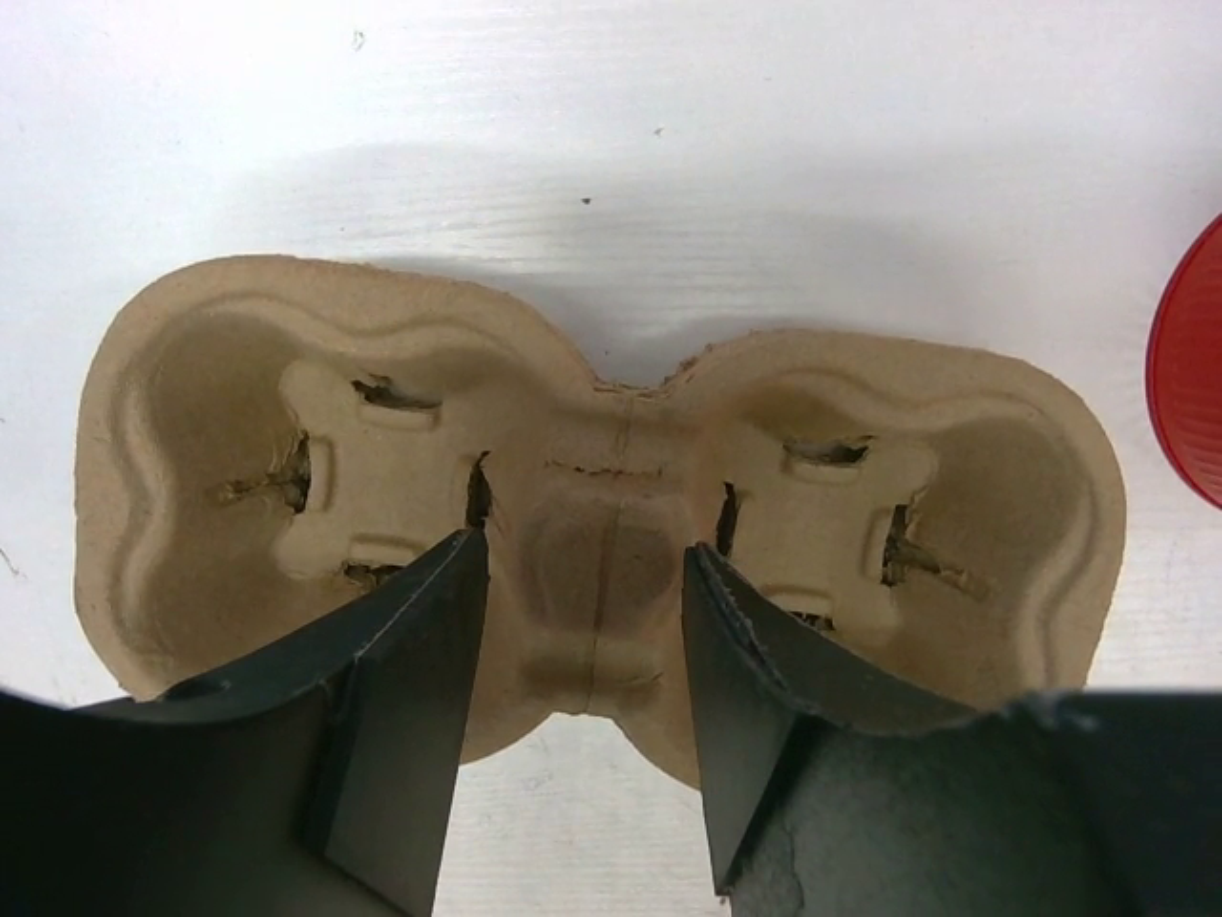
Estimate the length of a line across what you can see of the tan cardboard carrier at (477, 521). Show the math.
Physical span ≈ 21.1 cm
Edges: (75, 467), (1108, 608)
Span in pixels = √((1108 - 75)² + (608 - 467)²) = 1043 px
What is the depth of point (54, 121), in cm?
19.5
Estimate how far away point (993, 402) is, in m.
0.149
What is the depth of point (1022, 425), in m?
0.151
